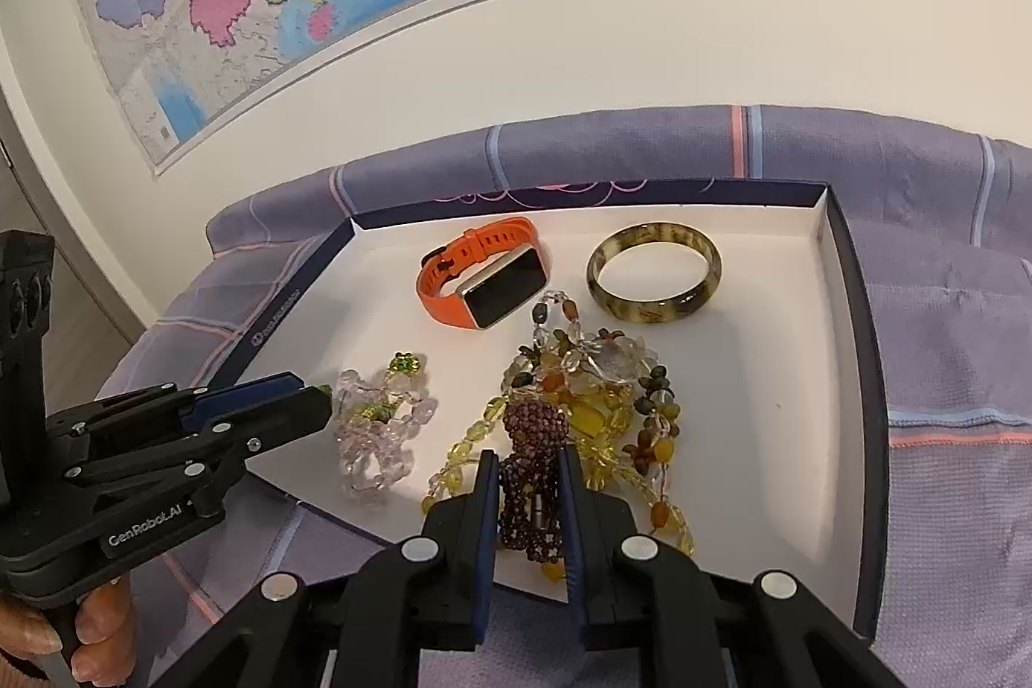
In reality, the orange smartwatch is 6 cm wide.
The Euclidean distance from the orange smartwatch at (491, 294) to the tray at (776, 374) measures 12 cm.
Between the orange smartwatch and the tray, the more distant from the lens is the orange smartwatch.
